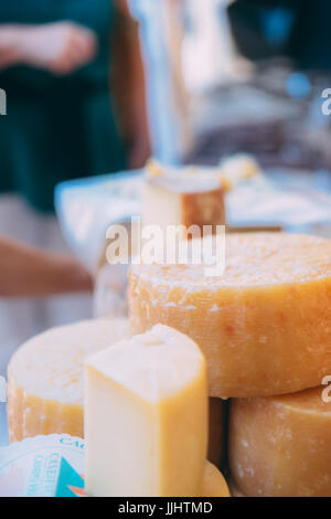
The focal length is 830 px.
(1) Looking at this photo, is the small cheese block at pixel (147, 417) farther from the camera than the aged cheese crust at pixel (55, 378)?
Solution: No.
(2) How far away from the viewer does pixel (202, 218) sit? Report lengths in cm. Just the number.
Solution: 97.2
(3) Tell me how far into the scene pixel (308, 413) sits, measured from the camera. Report lengths in cm. Just the number.
Solution: 66.7
(4) From this vantage point, how far off is pixel (301, 390)? Report lengths in cm. Just the number.
Solution: 69.0
(5) What's the 3D distance the aged cheese crust at pixel (55, 378) to the small cheese block at pixel (147, 417)? Report lengths in cm. Just the number.
Solution: 20.5
